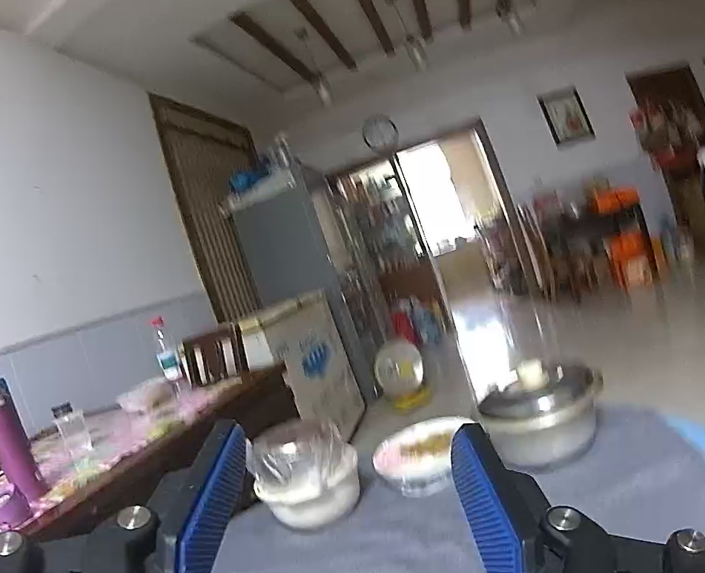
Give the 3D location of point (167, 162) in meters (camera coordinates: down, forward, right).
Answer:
(-0.848, 2.821, -1.243)

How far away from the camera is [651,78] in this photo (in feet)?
13.037

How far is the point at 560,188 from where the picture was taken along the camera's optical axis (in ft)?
14.627

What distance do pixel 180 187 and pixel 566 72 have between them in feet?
13.588

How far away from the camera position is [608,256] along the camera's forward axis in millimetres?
3949

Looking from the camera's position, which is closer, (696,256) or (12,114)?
(12,114)

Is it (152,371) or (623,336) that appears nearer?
(152,371)

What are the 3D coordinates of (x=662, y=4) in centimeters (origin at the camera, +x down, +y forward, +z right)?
(-339.5, 367.8, 366.6)

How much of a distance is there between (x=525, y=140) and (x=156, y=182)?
3732 millimetres

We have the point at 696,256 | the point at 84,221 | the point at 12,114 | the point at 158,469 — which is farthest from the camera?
the point at 696,256

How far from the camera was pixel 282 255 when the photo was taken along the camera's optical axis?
331.9cm

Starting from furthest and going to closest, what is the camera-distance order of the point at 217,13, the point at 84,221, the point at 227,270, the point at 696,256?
the point at 696,256
the point at 227,270
the point at 217,13
the point at 84,221

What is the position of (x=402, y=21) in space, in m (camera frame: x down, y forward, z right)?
(-2.280, 3.431, 0.432)

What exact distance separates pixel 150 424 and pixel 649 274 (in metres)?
4.260

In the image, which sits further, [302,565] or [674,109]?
[674,109]

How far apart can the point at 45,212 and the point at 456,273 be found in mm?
4427

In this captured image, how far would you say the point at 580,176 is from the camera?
14.370 feet

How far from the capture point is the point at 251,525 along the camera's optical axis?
0.729 m

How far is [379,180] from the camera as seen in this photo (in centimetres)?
498.2

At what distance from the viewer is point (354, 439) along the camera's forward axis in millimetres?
2622

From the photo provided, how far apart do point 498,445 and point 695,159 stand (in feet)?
16.825

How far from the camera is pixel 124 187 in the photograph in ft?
7.637

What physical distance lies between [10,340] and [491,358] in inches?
120.91
